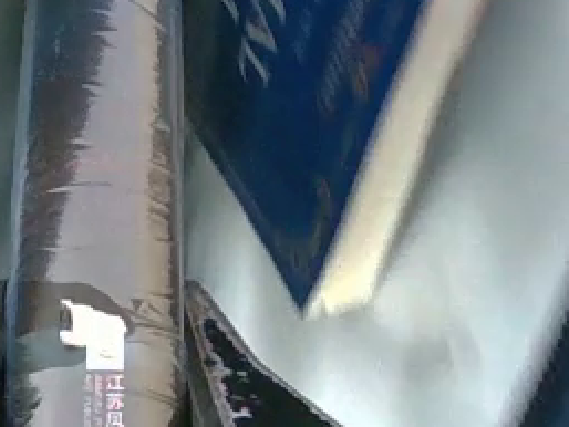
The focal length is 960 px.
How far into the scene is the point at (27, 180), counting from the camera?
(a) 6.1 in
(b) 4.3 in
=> (b)
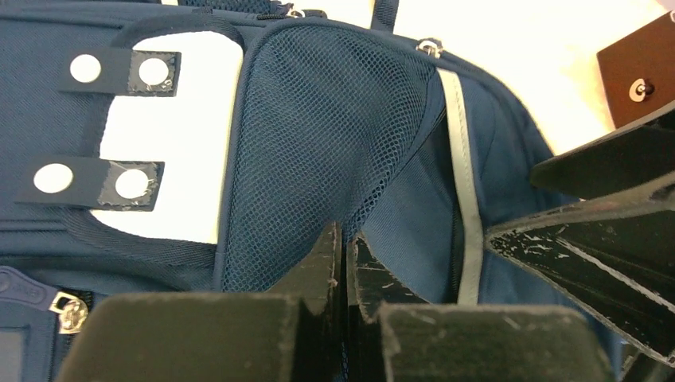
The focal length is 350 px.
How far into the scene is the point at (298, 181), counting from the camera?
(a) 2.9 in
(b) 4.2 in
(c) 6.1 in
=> (c)
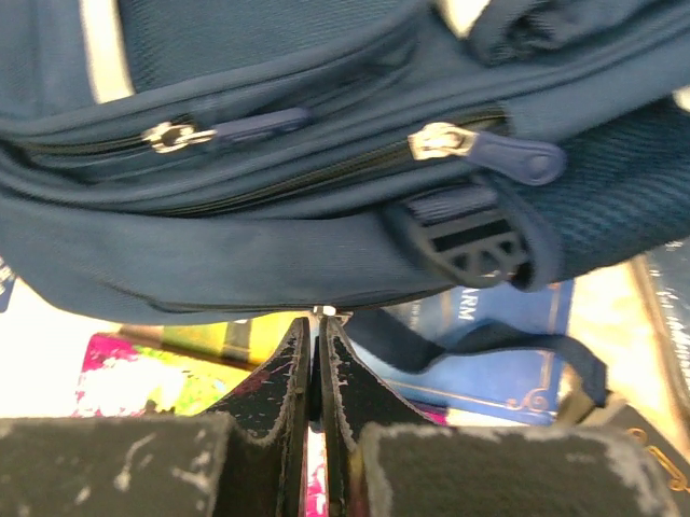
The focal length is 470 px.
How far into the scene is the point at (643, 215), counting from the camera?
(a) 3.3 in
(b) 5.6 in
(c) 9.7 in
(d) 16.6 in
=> (b)
